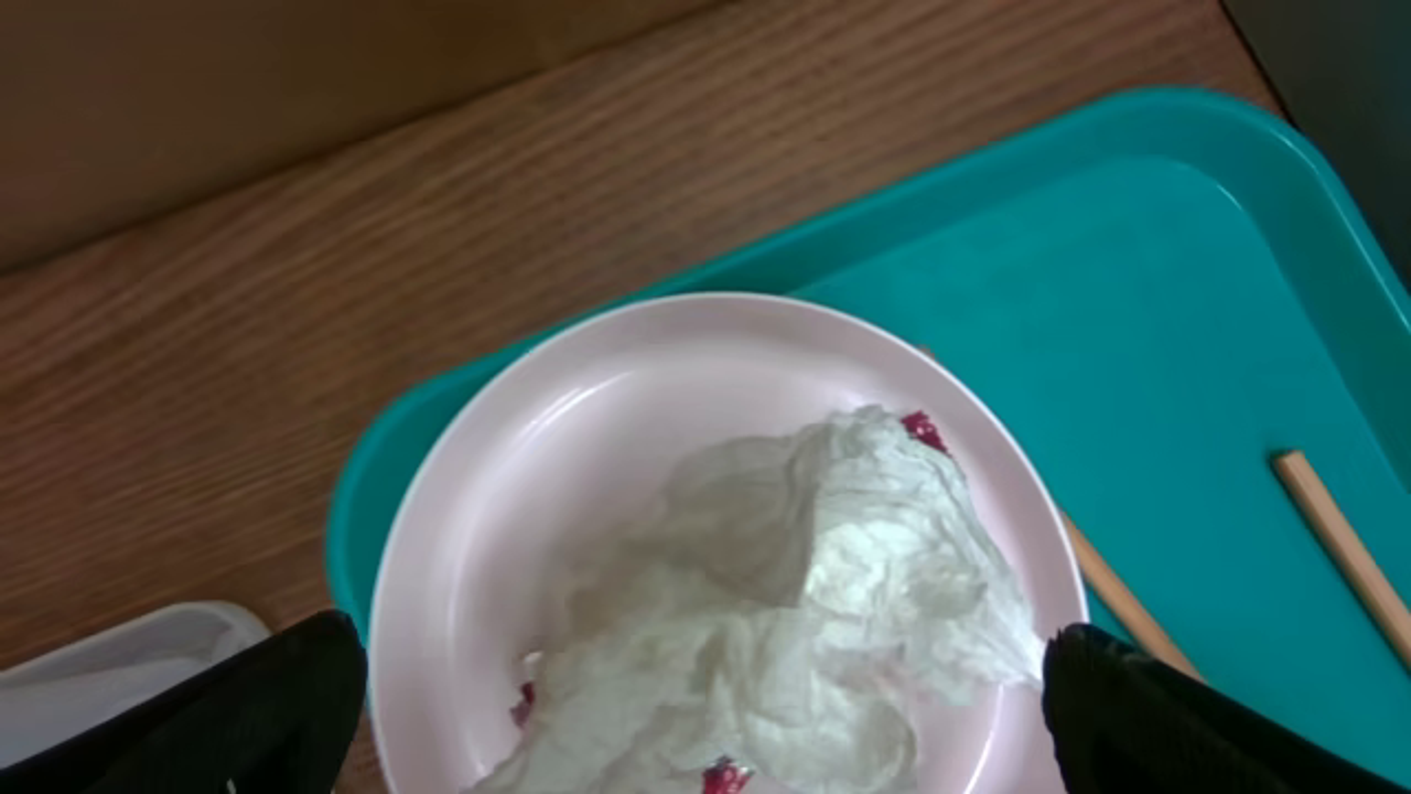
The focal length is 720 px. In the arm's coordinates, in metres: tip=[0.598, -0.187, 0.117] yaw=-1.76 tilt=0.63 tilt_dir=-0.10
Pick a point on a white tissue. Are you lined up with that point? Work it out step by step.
White tissue: at (810, 592)
Going straight down, the gripper lands at: (719, 602)
Gap right in the image ~ 0.019 m
Gap up in the image ~ 0.003 m
Image right, in the arm's axes = (cos(yaw), sin(yaw)) = (cos(-1.76), sin(-1.76)) = (-0.188, -0.982)
Image up, in the arm's axes = (-sin(yaw), cos(yaw)) = (0.982, -0.188)
Move = gap right * image right + gap up * image up = 0.019 * (-0.188, -0.982) + 0.003 * (0.982, -0.188) = (-0.001, -0.019) m
Goal = tip + move = (0.598, -0.187) + (-0.001, -0.019) = (0.597, -0.206) m
Distance to move = sqrt((-0.001)**2 + (-0.019)**2) = 0.019 m
Lined up (within 0.02 m)? 0.019 < 0.02, so yes
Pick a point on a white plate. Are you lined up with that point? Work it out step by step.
White plate: at (693, 371)
Going straight down, the gripper lands at: (719, 602)
Gap right in the image ~ -0.010 m
Gap up in the image ~ 0.060 m
Image right, in the arm's axes = (cos(yaw), sin(yaw)) = (cos(-1.76), sin(-1.76)) = (-0.188, -0.982)
Image up, in the arm's axes = (-sin(yaw), cos(yaw)) = (0.982, -0.188)
Move = gap right * image right + gap up * image up = -0.010 * (-0.188, -0.982) + 0.060 * (0.982, -0.188) = (0.061, -0.001) m
Goal = tip + move = (0.598, -0.187) + (0.061, -0.001) = (0.659, -0.188) m
Distance to move = sqrt(0.061**2 + (-0.001)**2) = 0.061 m
Lined up (within 0.02 m)? 0.061 >= 0.02, so no
